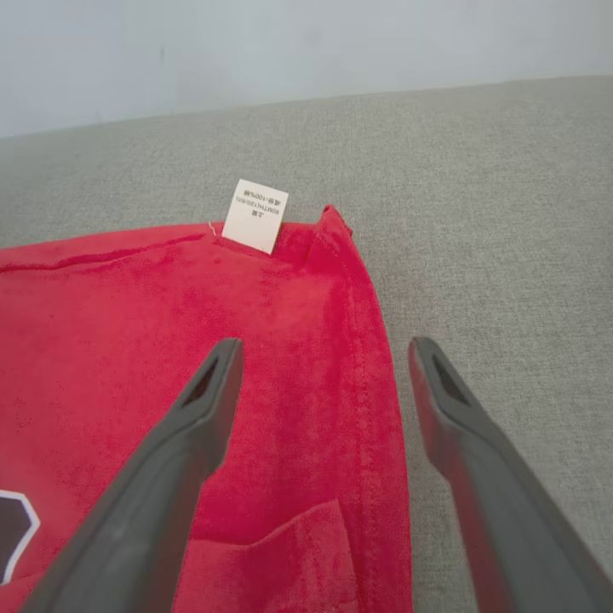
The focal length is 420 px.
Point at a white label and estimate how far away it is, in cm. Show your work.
Location: (251, 228)
Edge pixels: (246, 244), (264, 186)
Apparent span = √((264 − 246)² + (244 − 186)²) = 61 px
Physical span ≈ 3.0 cm
Depth = focal length × physical span ÷ apparent span = 420 × 3.0 ÷ 61 = 20.7 cm
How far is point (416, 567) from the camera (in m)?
0.137
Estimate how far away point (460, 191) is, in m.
0.242
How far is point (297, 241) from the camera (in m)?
0.206
